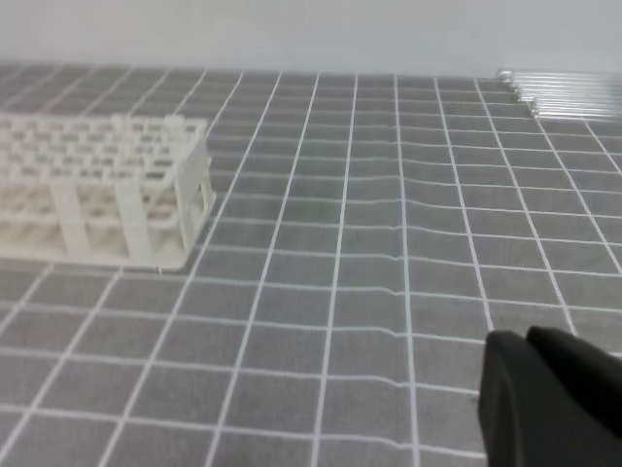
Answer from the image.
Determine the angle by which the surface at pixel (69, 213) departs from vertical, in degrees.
4
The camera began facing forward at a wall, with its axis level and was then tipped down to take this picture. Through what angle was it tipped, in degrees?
33
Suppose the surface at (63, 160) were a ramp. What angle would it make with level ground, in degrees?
1
